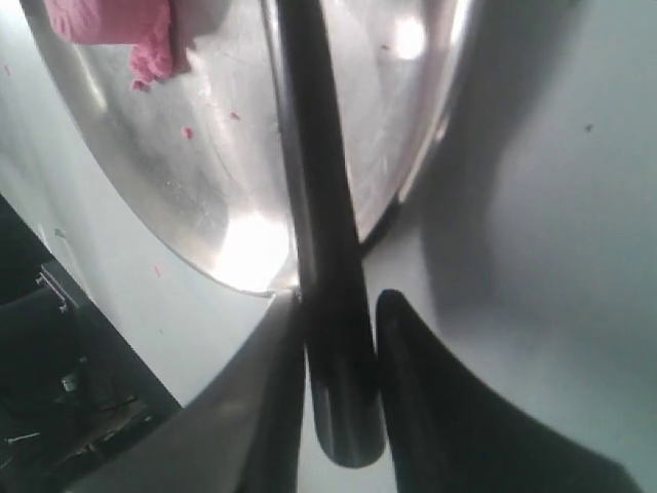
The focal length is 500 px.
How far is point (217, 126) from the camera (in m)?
0.185
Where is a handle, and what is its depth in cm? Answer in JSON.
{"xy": [335, 309], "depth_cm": 10.2}
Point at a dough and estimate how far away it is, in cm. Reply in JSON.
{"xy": [108, 22], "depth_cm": 17.0}
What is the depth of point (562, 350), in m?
0.111
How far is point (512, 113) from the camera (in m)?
0.100
